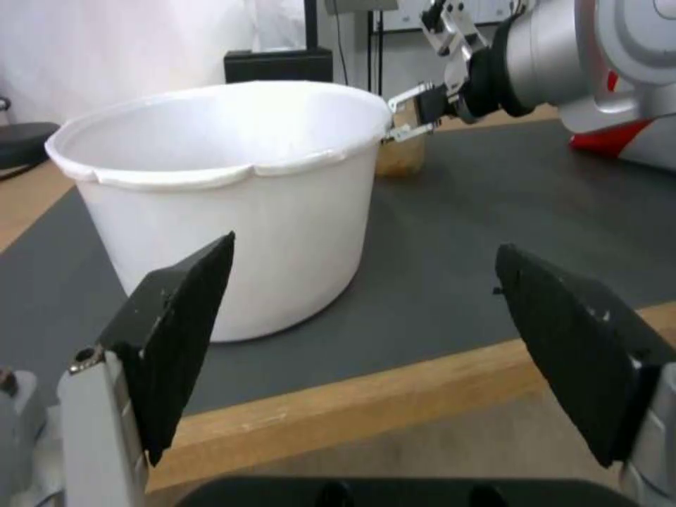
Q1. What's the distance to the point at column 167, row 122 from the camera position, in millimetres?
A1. Around 316 millimetres.

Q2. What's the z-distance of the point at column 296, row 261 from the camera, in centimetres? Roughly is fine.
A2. I'd estimate 20 centimetres.

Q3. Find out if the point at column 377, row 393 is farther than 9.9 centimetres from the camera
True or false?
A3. true

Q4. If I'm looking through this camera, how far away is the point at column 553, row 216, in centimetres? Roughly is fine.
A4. Estimated at 34 centimetres.

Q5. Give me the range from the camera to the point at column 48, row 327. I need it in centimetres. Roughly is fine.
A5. The camera is 23 centimetres from the point at column 48, row 327.

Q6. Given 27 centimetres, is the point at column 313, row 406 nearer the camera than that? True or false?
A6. true

